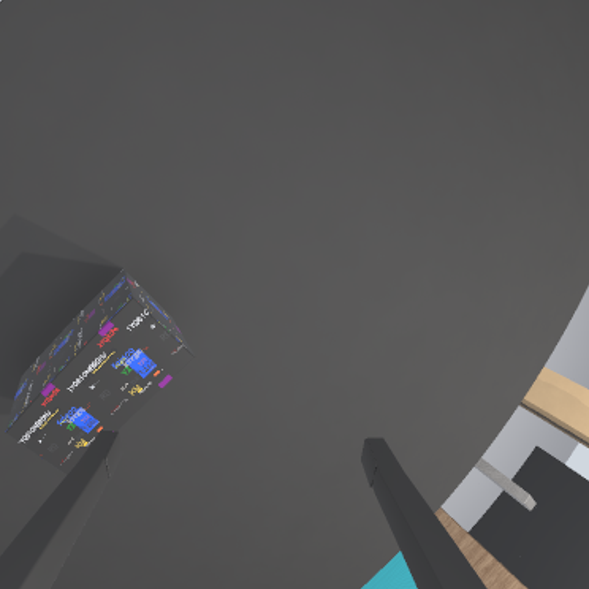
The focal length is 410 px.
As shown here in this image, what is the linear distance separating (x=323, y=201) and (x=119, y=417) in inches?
8.91

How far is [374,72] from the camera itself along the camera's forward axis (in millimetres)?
322

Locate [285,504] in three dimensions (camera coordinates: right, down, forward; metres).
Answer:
(-0.006, 0.229, 0.409)

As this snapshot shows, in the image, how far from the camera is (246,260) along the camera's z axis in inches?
12.43

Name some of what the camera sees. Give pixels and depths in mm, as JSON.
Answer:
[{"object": "box", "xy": [97, 372], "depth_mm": 206}]

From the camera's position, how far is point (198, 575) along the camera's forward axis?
1.269 ft

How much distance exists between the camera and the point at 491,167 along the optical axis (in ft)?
1.364

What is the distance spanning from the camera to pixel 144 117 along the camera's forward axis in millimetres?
253

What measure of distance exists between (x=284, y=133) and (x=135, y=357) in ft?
0.654

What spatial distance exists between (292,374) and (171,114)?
239 millimetres

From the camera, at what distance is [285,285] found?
1.106 ft

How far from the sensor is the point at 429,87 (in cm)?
35.2

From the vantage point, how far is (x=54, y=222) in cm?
24.3

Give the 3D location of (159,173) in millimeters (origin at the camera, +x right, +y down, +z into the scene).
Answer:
(-93, -86, 269)
